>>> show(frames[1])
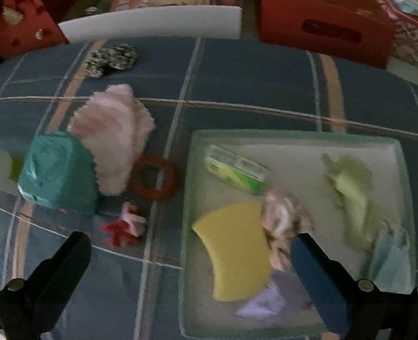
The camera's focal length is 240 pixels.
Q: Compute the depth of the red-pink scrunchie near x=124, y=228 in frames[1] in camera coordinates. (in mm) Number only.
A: 254
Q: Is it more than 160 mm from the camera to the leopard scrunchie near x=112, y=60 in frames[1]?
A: yes
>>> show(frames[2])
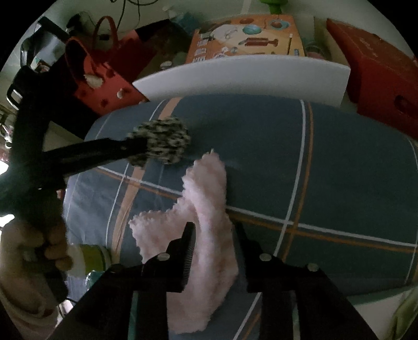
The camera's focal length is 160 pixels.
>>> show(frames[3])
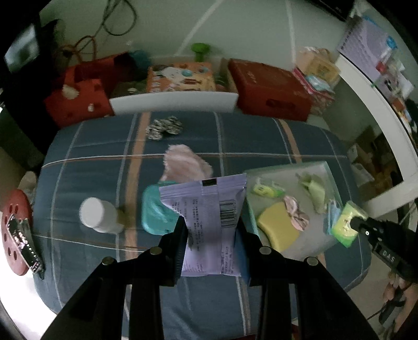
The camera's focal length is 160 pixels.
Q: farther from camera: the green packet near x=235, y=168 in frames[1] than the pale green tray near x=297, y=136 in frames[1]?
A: no
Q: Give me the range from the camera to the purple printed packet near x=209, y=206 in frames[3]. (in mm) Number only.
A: 107
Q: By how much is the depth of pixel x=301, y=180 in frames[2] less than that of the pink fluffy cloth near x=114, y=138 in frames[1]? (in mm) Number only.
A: 153
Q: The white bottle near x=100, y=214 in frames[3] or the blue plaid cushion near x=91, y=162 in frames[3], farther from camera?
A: blue plaid cushion
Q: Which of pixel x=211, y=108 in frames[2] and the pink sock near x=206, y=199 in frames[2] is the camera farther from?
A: pixel x=211, y=108 in frames[2]
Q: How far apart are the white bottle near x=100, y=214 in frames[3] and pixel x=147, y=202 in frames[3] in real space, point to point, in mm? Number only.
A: 81
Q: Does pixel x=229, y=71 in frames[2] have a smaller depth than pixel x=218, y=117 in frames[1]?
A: yes
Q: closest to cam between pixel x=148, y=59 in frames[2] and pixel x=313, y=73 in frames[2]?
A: pixel x=313, y=73 in frames[2]
